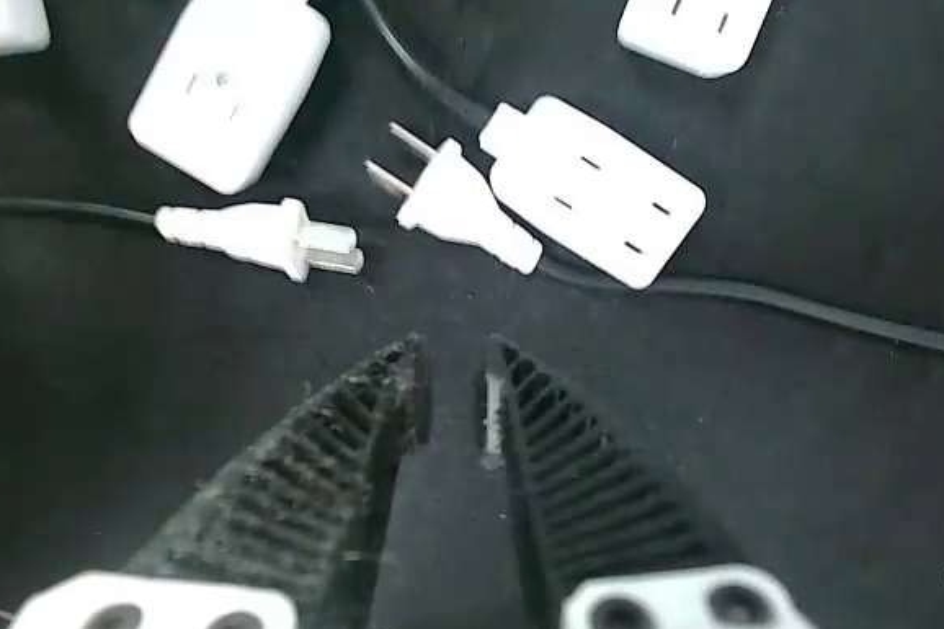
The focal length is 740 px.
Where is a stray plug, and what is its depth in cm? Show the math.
Pixel: (267, 232)
Endpoints: (190, 207), (363, 261)
Span in pixels = sqrt((363 - 190)^2 + (261 - 207)^2) = 181 px
True span ≈ 4.8 cm
Distance from the camera = focal length * true span / span in pixels = 740 * 4.8 / 181 = 19.6 cm
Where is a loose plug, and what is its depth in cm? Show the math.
Pixel: (456, 208)
Endpoints: (423, 229), (484, 180)
Span in pixels = sqrt((484 - 423)^2 + (229 - 180)^2) = 78 px
True span ≈ 2.1 cm
Distance from the camera = focal length * true span / span in pixels = 740 * 2.1 / 78 = 19.9 cm
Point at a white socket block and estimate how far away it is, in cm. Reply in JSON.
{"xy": [598, 191], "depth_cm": 18.5}
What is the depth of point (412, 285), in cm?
20.7
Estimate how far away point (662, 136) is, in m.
0.198
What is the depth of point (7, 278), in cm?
20.7
